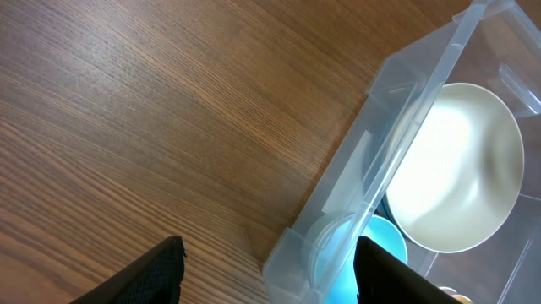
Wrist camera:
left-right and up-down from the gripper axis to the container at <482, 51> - Right: 22.9 centimetres; up: 4.2 centimetres
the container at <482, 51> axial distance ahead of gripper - 24.2 centimetres
